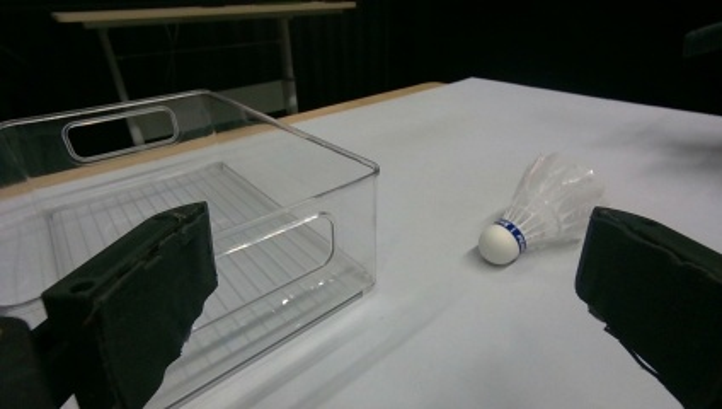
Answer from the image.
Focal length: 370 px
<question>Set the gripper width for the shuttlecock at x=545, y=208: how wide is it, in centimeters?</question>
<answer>7.6 cm</answer>
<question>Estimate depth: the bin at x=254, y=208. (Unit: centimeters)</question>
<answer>31.2 cm</answer>
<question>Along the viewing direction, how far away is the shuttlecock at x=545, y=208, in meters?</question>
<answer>0.233 m</answer>
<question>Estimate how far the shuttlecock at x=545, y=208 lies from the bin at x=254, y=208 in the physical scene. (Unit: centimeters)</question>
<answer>22.1 cm</answer>
